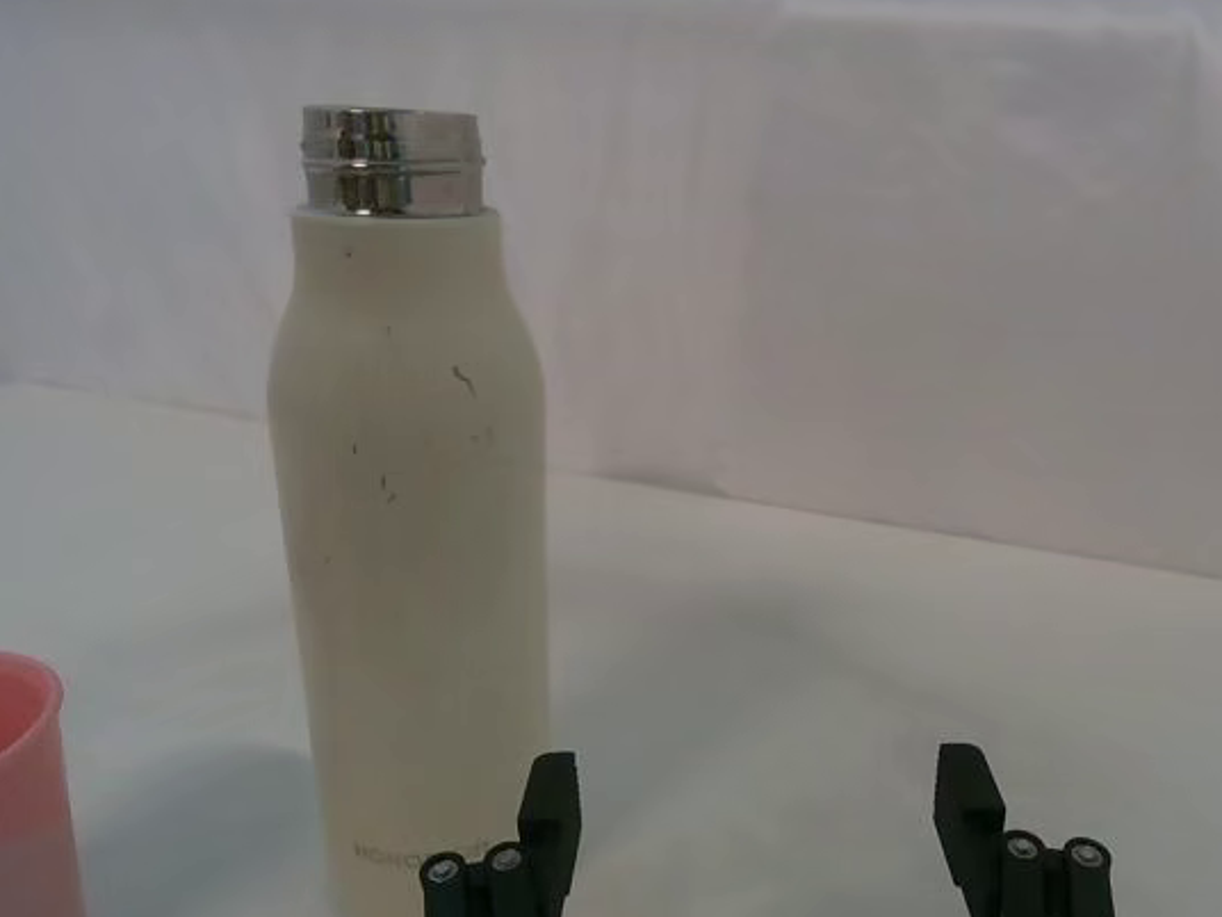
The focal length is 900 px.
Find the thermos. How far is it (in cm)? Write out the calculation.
Position in the image: (413, 562)
Edges: (282, 528), (542, 519)
Size in pixels = sqrt((542 - 282)^2 + (528 - 519)^2) = 260 px
Actual size ≈ 6.3 cm
Depth = focal length * actual size / size in pixels = 900 * 6.3 / 260 = 21.8 cm
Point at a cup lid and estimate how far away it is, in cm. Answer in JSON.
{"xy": [26, 826], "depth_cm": 21.5}
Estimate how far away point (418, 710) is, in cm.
22.7
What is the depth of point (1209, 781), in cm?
34.8
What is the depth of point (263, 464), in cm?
60.3
